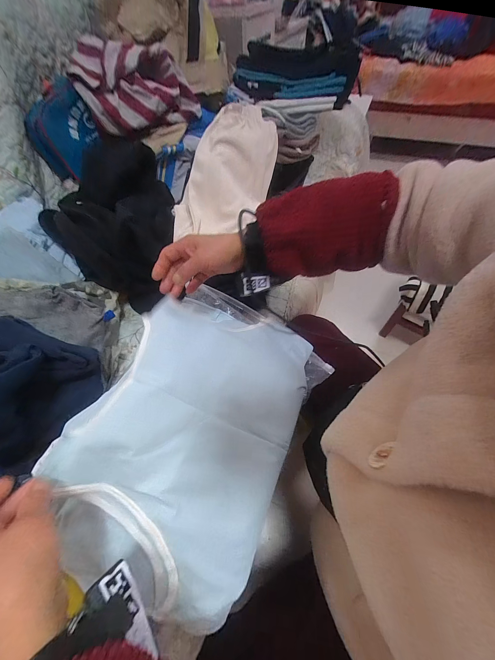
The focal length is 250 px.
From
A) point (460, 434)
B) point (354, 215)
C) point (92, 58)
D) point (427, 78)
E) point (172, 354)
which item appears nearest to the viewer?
point (460, 434)

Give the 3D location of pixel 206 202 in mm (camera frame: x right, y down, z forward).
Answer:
(-90, -276, 545)

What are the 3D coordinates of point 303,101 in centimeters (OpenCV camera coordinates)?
(19.8, -80.3, 88.2)

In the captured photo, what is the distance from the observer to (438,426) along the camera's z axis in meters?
0.139

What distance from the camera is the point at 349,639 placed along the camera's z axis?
0.290m

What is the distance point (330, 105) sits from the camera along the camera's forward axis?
0.897 meters

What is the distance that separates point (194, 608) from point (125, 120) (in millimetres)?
935

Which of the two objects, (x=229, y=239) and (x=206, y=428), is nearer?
(x=206, y=428)

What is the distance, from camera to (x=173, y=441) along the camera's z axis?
0.942 ft

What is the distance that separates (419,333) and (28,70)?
1.318 m

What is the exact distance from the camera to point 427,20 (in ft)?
4.987

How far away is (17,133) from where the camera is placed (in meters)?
0.556

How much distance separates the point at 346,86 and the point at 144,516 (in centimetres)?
135.7

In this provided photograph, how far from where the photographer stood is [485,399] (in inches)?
5.38

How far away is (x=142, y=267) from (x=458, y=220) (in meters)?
0.525

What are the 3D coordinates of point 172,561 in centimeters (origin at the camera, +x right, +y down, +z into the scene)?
(-7.6, 23.5, 25.5)

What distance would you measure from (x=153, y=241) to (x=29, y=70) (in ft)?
1.606

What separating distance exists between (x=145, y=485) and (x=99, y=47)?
3.186ft

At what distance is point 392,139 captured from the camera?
1615 mm

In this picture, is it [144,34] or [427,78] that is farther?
[427,78]

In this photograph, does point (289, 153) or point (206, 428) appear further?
point (289, 153)

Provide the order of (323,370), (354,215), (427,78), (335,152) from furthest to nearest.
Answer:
(427,78)
(335,152)
(323,370)
(354,215)

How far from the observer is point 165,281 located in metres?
0.384
